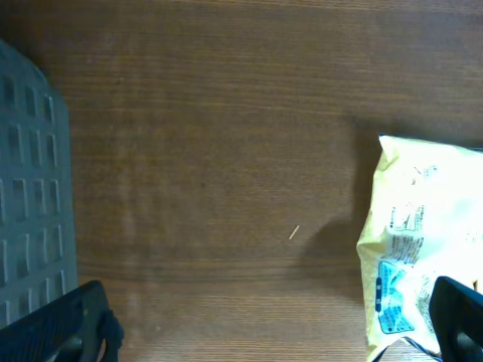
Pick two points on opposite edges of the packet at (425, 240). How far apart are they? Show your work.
True span ≈ 16.9 cm
Opposite edges: (405, 338), (446, 145)
Span in pixels = √((446 − 405)² + (338 − 145)²) = 197 px
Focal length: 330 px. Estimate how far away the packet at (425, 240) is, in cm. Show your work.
Distance = focal length × true span ÷ span in pixels = 330 × 16.9 ÷ 197 = 28.3 cm
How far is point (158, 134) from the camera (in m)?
0.32
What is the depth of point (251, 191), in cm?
31.7
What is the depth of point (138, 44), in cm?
31.6
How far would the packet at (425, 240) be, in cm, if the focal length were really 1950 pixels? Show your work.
Distance = focal length × true span ÷ span in pixels = 1950 × 16.9 ÷ 197 = 167.3 cm
